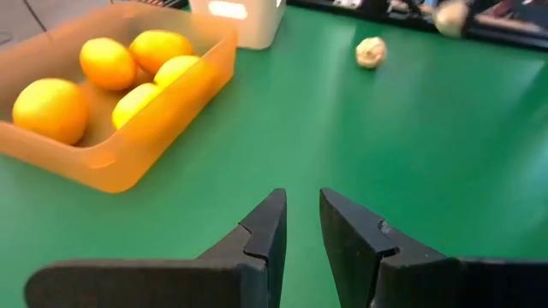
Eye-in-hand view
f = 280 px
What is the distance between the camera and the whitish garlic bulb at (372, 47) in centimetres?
roughly 41.0 cm
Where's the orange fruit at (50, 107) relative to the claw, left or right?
left
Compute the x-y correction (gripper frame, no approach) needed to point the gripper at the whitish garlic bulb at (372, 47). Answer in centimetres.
right by 13.1 cm, up by 6.9 cm
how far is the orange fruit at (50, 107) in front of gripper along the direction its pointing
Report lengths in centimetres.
roughly 15.6 cm
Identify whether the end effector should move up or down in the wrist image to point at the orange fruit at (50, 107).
up
